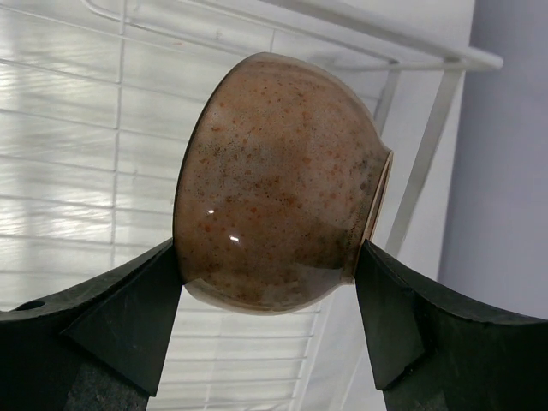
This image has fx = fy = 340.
In the real scene, the point at (195, 364) and the point at (440, 54) are separated by 34.2 centimetres, point to point.
The point at (346, 163) and the point at (139, 346) sit about 9.1 centimetres from each other.
Looking through the camera, the point at (139, 346) is about 10.0 centimetres away.
The vector from the point at (235, 233) to the point at (217, 246) has a length of 0.8 centimetres.
From where the picture was taken, the point at (195, 364) is about 34.4 centimetres away.
Out of the point at (235, 233) and the point at (440, 54), the one further from the camera is the point at (440, 54).
